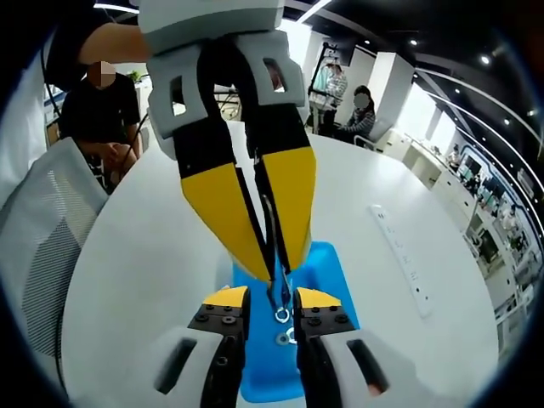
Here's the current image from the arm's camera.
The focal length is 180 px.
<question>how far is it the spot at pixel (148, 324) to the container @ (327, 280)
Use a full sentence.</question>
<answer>A string stretched from the spot at pixel (148, 324) to the container @ (327, 280) would measure 22.6 cm.</answer>
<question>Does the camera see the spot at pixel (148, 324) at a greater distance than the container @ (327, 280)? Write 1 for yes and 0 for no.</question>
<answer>0</answer>
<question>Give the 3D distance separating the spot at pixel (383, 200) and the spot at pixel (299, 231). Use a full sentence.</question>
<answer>The spot at pixel (383, 200) and the spot at pixel (299, 231) sit about 48.1 cm from each other.</answer>
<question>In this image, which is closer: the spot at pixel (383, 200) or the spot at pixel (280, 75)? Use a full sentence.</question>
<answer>Of the spot at pixel (383, 200) and the spot at pixel (280, 75), the lower depth value goes to the spot at pixel (280, 75).</answer>
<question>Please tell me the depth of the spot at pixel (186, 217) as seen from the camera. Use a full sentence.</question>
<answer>From where the picture was taken, the spot at pixel (186, 217) is about 26.2 cm away.</answer>
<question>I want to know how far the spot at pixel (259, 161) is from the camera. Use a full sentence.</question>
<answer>The range from the camera to the spot at pixel (259, 161) is 6.8 cm.</answer>
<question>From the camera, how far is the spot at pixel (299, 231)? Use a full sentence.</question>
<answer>The spot at pixel (299, 231) appears at a camera distance of 6.8 cm.</answer>
